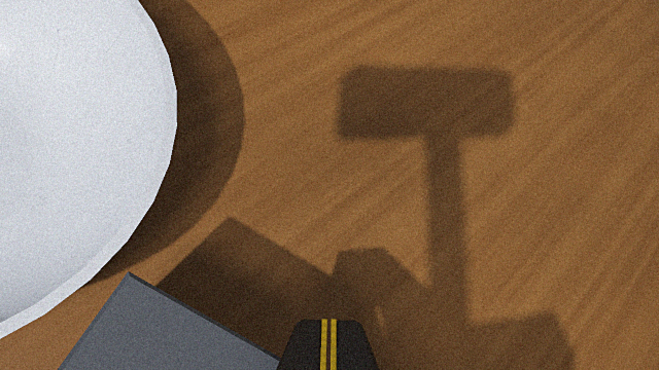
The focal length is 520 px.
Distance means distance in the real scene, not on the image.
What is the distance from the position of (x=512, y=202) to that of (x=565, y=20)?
0.139 m

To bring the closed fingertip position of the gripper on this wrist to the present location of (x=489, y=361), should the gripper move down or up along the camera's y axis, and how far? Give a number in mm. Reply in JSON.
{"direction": "down", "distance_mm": 32}

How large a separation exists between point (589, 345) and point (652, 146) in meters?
0.131

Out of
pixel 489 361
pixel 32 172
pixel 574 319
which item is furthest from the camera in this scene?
pixel 574 319

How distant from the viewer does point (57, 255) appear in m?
0.145

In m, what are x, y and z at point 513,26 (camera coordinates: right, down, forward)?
(0.100, -0.087, 0.285)

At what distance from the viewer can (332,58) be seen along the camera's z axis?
231 mm

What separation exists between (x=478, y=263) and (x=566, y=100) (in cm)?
11.8

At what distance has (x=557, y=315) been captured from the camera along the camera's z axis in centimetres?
21.6

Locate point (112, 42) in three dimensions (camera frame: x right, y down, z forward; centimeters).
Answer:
(-6.8, -4.5, 16.3)

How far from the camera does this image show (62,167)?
0.166m

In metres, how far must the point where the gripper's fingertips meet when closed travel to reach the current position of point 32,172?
0.107

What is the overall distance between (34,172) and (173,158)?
0.142 feet

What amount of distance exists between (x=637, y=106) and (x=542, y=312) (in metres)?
0.153

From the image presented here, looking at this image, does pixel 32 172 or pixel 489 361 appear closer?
pixel 32 172

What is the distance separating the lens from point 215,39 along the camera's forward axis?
0.699 ft

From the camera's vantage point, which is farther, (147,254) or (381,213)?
(381,213)

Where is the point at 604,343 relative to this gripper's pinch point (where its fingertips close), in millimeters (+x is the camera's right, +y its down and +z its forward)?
(115, 32, 91)

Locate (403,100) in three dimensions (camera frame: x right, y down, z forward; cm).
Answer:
(3.3, -3.8, 23.5)

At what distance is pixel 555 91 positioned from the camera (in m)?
0.274

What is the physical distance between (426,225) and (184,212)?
95 mm

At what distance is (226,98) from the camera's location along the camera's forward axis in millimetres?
203

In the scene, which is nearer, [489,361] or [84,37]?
[84,37]

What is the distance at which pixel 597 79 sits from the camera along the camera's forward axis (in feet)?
0.956

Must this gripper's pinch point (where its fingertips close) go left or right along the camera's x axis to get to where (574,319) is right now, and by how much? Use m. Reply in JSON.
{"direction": "right", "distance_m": 0.102}

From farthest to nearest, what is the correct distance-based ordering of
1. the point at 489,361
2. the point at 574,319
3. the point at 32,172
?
the point at 574,319, the point at 489,361, the point at 32,172

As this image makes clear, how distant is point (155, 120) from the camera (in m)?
0.149
